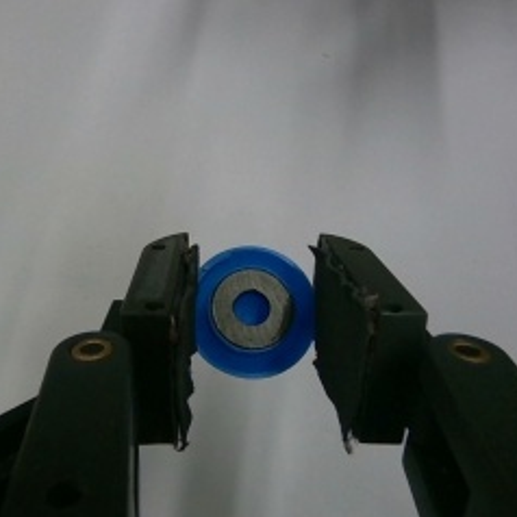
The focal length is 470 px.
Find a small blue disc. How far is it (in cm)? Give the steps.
Position in the image: (248, 361)
Endpoints: (255, 248), (255, 376)
Apparent span = 376 - 248 = 128 px
Physical span ≈ 2.4 cm
Distance = focal length * physical span / apparent span = 470 * 2.4 / 128 = 8.8 cm
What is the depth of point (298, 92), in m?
0.21
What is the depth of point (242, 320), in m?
0.09
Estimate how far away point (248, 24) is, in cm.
23.4
